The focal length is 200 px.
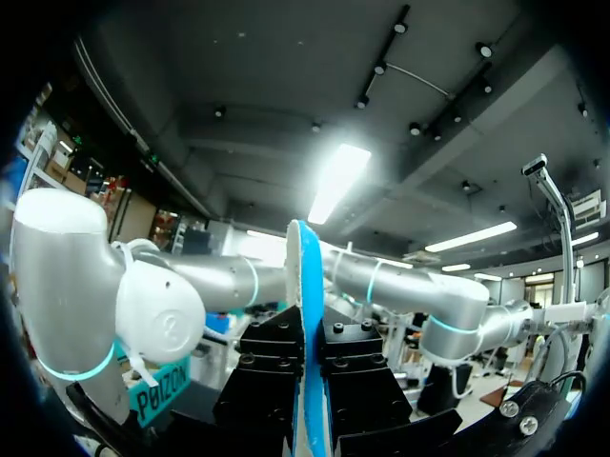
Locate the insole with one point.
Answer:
[303,287]

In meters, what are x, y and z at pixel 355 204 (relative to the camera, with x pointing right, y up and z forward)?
(0.812, 0.525, 3.498)

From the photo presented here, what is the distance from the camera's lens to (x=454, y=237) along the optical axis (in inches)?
121.43

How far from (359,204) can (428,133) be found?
6.184ft

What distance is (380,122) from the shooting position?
1.796m

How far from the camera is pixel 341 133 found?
2119 millimetres

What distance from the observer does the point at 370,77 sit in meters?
1.319

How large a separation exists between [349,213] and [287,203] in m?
1.220

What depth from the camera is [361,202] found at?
3400 mm

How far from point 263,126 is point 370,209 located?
2014 mm

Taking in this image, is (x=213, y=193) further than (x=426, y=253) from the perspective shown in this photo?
No

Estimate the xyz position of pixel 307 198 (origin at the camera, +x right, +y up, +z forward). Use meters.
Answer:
(-0.049, 0.620, 3.518)

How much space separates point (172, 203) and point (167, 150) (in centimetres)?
207.0

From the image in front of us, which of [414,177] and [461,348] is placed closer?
[461,348]

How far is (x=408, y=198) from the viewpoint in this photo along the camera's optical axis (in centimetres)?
280.6

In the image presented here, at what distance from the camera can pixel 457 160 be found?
1.846m

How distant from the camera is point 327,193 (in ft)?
8.373

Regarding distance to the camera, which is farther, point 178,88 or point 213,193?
point 213,193
